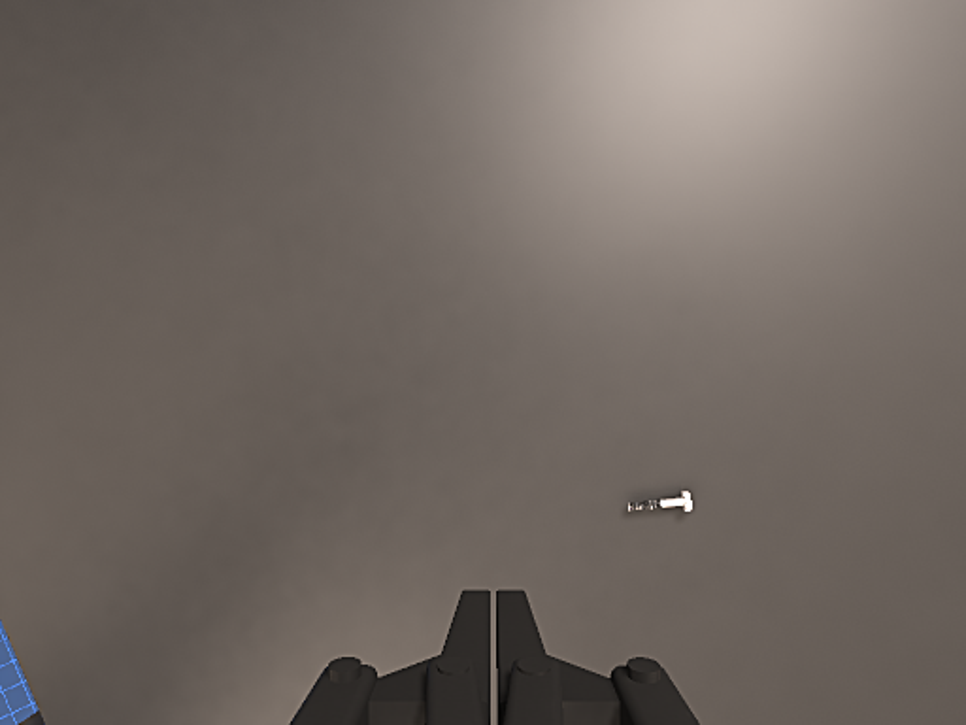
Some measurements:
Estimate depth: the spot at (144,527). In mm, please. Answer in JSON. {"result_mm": 246}
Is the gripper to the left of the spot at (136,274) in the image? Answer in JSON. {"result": false}
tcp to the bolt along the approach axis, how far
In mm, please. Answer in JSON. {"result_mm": 101}
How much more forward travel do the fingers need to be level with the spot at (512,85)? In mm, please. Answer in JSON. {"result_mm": 113}
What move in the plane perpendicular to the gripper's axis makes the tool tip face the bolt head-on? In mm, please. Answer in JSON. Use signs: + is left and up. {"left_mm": -61, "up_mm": 1}
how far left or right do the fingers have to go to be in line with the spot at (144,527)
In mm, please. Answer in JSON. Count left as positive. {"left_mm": 133}
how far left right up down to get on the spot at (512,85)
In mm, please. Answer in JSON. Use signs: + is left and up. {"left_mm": -7, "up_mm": 153}
